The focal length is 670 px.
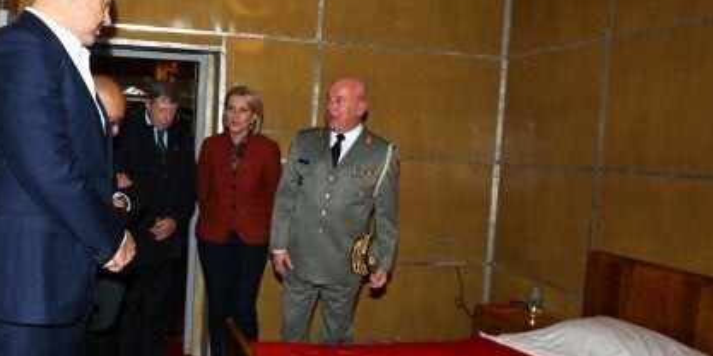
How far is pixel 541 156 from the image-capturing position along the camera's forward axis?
4671 mm

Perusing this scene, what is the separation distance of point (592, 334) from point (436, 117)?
7.95 feet

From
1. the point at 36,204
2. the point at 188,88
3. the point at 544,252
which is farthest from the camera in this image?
the point at 188,88

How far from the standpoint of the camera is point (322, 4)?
4.87 m

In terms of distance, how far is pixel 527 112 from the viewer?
490cm

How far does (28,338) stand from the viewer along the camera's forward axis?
72.9 inches

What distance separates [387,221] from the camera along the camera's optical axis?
12.2 feet

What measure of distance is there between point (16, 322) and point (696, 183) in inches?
119

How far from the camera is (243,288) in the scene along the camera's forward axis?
13.1 ft

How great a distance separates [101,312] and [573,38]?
3.30m

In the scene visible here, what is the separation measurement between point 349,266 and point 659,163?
67.9 inches

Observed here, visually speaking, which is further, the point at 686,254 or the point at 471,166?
the point at 471,166

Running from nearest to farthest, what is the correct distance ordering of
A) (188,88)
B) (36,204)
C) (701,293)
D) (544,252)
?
(36,204) → (701,293) → (544,252) → (188,88)

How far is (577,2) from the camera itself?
14.3 feet

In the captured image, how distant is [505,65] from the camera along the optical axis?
17.2ft

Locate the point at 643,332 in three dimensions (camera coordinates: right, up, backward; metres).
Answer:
(1.29, -0.70, -3.02)

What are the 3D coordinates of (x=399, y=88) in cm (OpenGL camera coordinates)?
(32, 67, -503)

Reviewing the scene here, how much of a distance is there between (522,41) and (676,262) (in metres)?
2.21

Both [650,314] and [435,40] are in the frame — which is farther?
[435,40]

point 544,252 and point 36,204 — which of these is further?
point 544,252

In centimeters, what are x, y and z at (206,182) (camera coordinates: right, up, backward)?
(-94, -3, -414)

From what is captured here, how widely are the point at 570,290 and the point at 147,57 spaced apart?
10.7 feet

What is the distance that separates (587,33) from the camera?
4223 mm
